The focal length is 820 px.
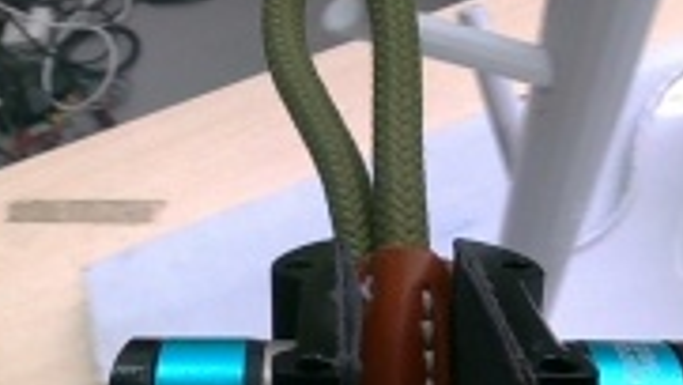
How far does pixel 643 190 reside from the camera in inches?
11.81

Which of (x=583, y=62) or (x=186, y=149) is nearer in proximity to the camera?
(x=583, y=62)

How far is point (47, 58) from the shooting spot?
1.282m

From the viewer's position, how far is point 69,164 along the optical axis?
36.6 cm

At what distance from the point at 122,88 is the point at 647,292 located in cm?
110.2

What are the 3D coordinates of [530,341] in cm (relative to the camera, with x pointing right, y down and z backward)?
(1.9, 1.5, -8.2)

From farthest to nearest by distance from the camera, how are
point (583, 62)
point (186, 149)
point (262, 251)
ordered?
point (186, 149) → point (262, 251) → point (583, 62)

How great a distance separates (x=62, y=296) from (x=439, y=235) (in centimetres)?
15.1

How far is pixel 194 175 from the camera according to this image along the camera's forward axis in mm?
356

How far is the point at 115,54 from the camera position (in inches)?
50.88

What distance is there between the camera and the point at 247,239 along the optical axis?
311 mm

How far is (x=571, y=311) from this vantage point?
27.0 centimetres

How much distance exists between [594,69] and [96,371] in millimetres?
217

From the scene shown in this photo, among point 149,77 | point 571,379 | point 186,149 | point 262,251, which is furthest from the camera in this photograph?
point 149,77

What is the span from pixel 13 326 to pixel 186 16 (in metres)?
1.098

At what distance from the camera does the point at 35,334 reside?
1.023 ft

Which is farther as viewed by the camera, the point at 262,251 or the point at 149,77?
the point at 149,77

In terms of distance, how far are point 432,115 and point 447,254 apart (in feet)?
0.258

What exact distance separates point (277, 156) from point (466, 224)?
0.311 ft

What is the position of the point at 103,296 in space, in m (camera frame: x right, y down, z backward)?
(-0.088, 0.039, -0.299)

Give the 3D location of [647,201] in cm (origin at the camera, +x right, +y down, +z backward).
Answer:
(10.9, 0.4, -29.7)

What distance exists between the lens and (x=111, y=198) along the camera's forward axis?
352 millimetres

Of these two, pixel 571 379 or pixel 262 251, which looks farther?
pixel 262 251
